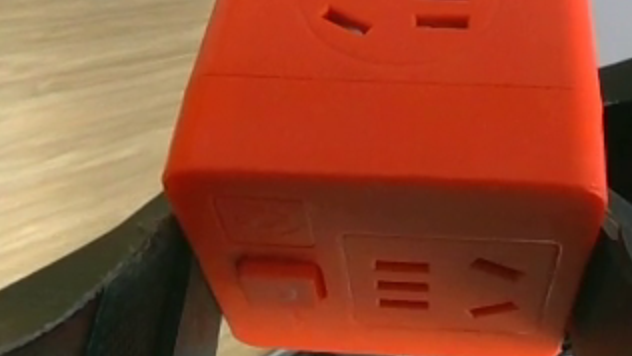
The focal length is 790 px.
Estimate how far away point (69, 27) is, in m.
0.336
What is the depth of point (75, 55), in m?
0.341
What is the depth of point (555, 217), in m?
0.104
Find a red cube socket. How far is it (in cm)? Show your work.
Location: (389, 189)
Opposite edges: (180, 114), (601, 136)
Apparent size = sqrt((601 - 180)^2 + (136 - 114)^2) = 422 px
Actual size: about 5.7 cm
Depth = focal length * actual size / apparent size = 790 * 5.7 / 422 = 10.7 cm
